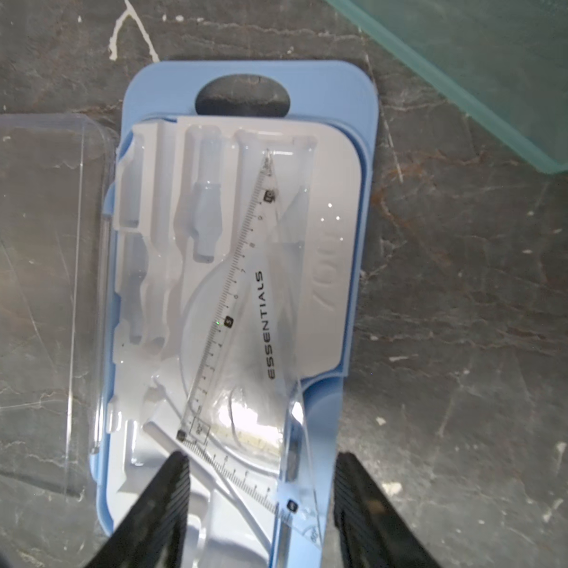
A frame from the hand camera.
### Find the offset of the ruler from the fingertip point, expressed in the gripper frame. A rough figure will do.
right: 0 millimetres, down: 35 millimetres and forward: 19 millimetres

